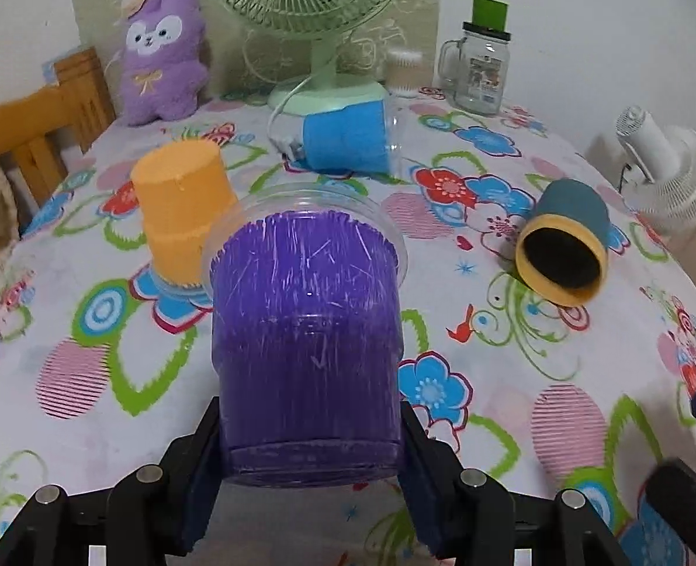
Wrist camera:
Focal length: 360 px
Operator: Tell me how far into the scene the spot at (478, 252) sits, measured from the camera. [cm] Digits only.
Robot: 25.1
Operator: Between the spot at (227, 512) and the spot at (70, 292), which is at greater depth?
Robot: spot at (70, 292)
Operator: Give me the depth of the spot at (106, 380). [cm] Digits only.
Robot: 16.4
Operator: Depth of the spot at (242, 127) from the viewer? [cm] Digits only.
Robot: 40.0
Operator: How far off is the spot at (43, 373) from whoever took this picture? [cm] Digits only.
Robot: 16.0
